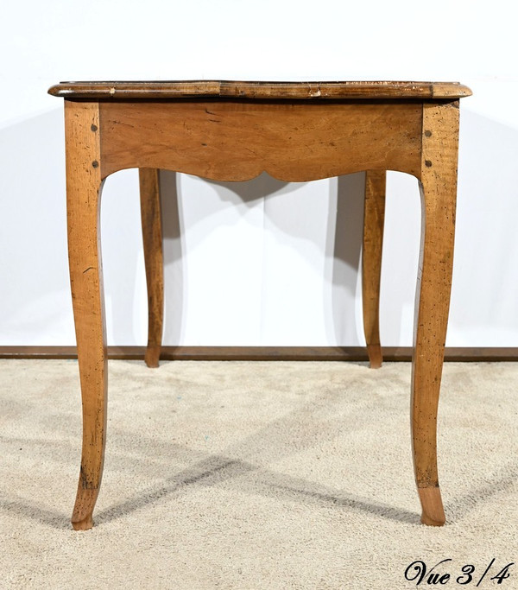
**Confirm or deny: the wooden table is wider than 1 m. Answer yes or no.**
No

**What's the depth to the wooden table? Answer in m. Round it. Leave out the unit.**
1.9

